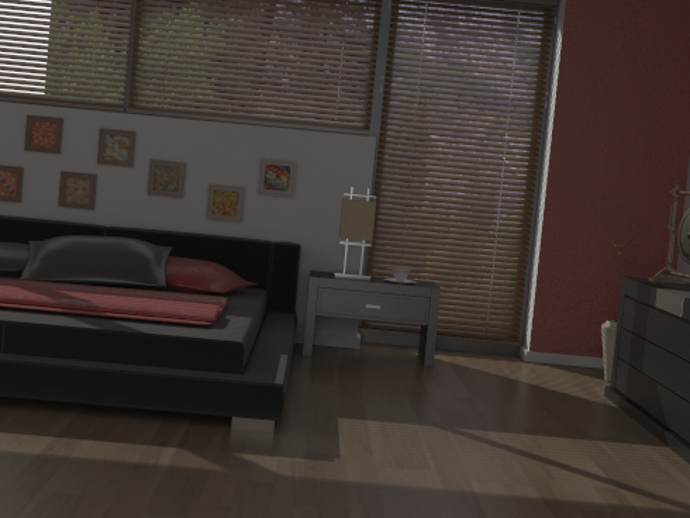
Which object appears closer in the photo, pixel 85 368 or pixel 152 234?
pixel 85 368

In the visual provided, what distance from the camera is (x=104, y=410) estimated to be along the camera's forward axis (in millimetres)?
4773

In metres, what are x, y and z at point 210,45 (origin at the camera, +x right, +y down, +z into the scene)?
(-0.78, -1.23, 7.22)

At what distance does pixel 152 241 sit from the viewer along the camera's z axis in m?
6.83

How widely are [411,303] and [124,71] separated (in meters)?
2.21

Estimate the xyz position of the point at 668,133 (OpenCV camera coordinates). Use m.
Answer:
(1.84, -0.72, 7.13)

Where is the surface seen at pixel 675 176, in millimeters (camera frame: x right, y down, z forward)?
(1890, -472, 7153)

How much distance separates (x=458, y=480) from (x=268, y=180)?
3.17m

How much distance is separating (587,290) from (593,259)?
0.60 feet

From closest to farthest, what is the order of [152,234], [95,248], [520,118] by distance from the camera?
[95,248], [152,234], [520,118]

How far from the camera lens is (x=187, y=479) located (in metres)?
3.87

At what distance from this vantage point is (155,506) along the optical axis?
3.54 metres

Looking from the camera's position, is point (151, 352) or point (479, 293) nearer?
point (151, 352)

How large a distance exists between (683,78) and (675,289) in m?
1.96

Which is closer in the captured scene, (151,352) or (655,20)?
(151,352)

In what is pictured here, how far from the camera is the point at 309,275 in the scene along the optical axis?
705 centimetres

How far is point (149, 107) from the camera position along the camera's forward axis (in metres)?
7.23

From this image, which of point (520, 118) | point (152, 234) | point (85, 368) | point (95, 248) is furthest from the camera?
point (520, 118)

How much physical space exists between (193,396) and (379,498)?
1.04m

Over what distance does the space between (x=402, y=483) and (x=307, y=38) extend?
3821mm

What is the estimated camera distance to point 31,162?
22.9 feet

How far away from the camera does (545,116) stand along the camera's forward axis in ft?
24.0

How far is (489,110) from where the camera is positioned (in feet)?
23.8
